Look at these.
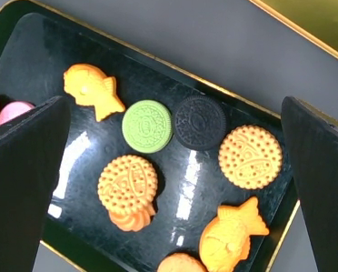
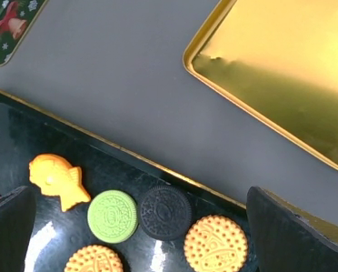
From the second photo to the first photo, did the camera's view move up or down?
Down.
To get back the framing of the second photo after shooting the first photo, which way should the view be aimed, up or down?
Up.
